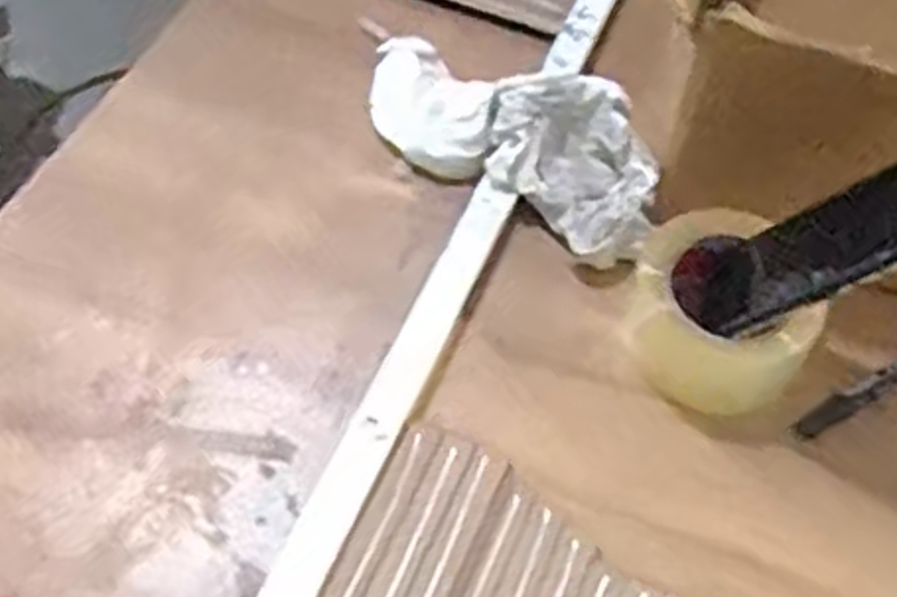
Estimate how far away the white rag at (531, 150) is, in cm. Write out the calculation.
Opposite edges: (370, 120), (658, 182)
Real size ≈ 19.8 cm
Size in the image = √((658 − 370)² + (182 − 120)²) = 295 px
Focal length ≈ 1120 px
Distance from the camera = focal length × real size / size in the image = 1120 × 19.8 / 295 = 75.2 cm
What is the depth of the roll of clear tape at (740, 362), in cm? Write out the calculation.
Opposite edges: (724, 209), (724, 419)
Real size ≈ 12.7 cm
Size in the image = 419 − 209 = 210 px
Distance from the camera = focal length × real size / size in the image = 1120 × 12.7 / 210 = 67.7 cm
